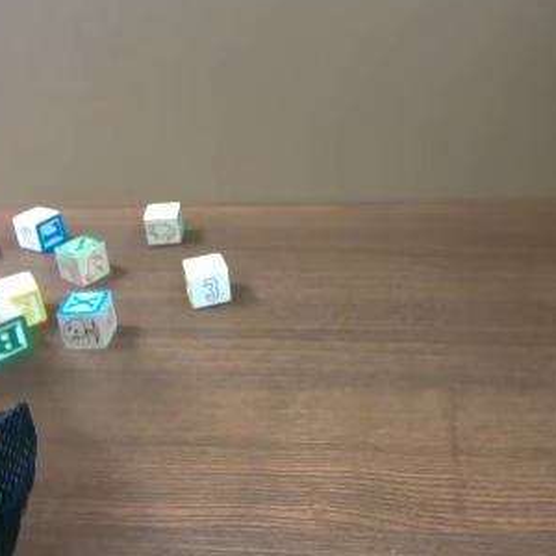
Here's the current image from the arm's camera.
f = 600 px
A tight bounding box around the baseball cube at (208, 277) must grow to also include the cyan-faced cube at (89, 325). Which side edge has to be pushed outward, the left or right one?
left

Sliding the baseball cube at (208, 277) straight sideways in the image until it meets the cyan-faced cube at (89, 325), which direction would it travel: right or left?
left

